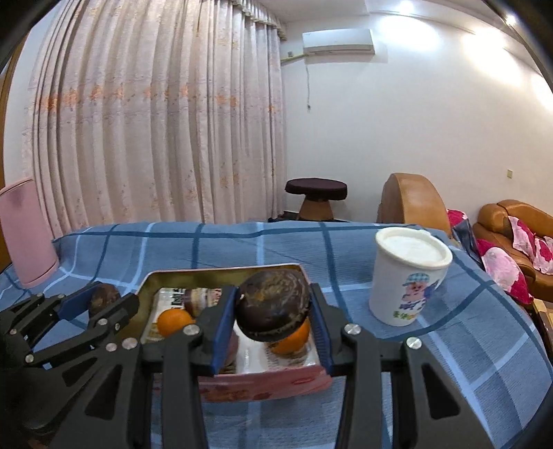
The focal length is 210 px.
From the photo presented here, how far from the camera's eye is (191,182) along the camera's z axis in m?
1.317

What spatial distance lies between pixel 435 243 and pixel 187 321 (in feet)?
0.983

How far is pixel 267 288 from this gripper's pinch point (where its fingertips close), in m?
0.028

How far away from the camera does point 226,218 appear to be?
5.913ft

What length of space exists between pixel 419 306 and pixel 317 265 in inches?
6.19

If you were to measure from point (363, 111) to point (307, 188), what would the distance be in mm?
1136

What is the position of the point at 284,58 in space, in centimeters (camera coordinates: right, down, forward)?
(17.5, -215.6, 187.9)

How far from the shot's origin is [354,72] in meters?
1.670

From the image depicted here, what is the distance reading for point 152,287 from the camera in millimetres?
241

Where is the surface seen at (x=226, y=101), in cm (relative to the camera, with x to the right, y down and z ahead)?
(-35.6, -109.1, 143.7)

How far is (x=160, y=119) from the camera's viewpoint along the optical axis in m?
1.036

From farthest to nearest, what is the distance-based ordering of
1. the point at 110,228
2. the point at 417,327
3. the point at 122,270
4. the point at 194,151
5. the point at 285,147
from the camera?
the point at 285,147
the point at 194,151
the point at 110,228
the point at 122,270
the point at 417,327

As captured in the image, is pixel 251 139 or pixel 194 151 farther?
pixel 251 139

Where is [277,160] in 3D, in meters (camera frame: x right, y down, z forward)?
(0.077, -0.863, 2.285)

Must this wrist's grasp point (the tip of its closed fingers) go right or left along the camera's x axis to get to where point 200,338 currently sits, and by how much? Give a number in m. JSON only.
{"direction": "left", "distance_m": 0.028}

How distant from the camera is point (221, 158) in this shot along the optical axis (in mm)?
1590

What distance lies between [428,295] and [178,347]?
23.7 cm

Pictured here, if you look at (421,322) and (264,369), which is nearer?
(264,369)

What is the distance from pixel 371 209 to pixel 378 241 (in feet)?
7.575

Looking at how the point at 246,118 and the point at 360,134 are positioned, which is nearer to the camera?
the point at 246,118

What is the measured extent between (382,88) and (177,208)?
2.319 meters

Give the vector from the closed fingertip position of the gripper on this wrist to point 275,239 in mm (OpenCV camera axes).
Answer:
(7, -32, 198)

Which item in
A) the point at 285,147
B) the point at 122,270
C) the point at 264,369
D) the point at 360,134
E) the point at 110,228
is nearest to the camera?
the point at 264,369

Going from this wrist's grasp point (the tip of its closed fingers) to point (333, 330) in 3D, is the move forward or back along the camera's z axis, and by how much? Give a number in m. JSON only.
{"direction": "back", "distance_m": 0.053}

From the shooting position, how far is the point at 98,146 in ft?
2.395

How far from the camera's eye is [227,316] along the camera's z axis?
0.089 m

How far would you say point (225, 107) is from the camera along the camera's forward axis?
4.763 feet
